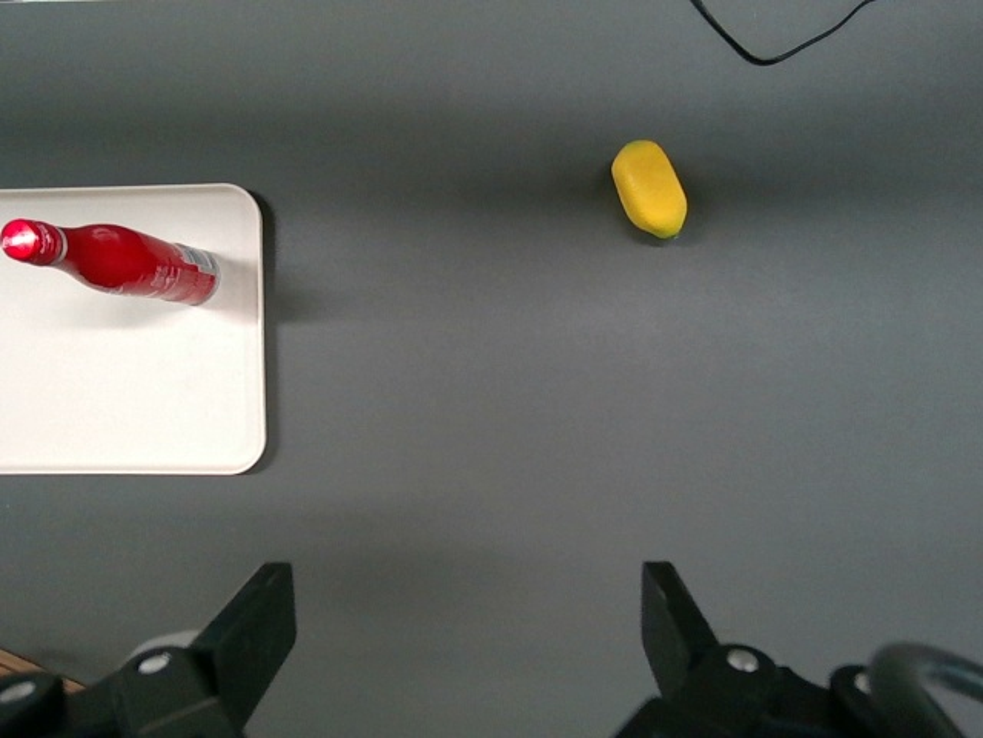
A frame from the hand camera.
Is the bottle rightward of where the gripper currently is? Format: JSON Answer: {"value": false}
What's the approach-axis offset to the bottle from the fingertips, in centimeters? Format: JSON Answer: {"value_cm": 28.2}
